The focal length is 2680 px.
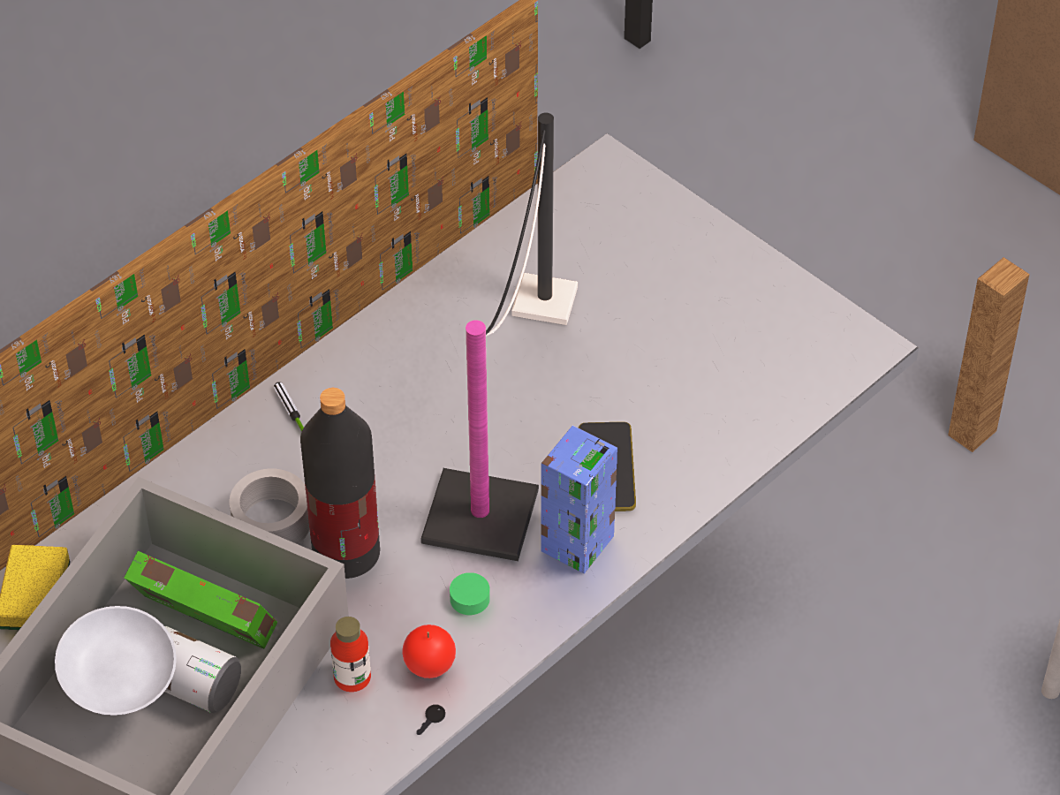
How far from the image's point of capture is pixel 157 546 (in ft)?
11.386

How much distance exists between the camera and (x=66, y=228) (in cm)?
479.6

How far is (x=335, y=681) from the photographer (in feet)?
10.937

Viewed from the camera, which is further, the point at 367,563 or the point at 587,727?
the point at 587,727

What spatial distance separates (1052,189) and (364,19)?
4.414 ft

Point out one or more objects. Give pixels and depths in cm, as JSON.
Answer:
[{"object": "sponge", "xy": [29, 581], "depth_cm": 340.1}, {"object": "cylinder", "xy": [469, 594], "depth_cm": 339.9}]

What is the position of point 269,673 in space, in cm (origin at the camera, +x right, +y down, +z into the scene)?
(-31.2, 33.1, 320.9)

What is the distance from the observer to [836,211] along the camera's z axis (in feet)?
15.818

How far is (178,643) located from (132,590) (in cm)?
17.1

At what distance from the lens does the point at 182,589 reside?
3322 mm

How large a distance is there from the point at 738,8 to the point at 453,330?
5.503 feet

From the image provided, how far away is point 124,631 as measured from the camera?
129.41 inches

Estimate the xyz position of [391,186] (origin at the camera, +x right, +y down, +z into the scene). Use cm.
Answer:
(-20.2, -30.8, 391.2)

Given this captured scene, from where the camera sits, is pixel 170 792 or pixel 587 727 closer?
pixel 170 792

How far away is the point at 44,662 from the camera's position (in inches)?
130.22

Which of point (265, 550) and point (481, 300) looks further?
point (481, 300)

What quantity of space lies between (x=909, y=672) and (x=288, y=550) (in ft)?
4.144

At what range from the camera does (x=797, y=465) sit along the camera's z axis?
444.8 centimetres
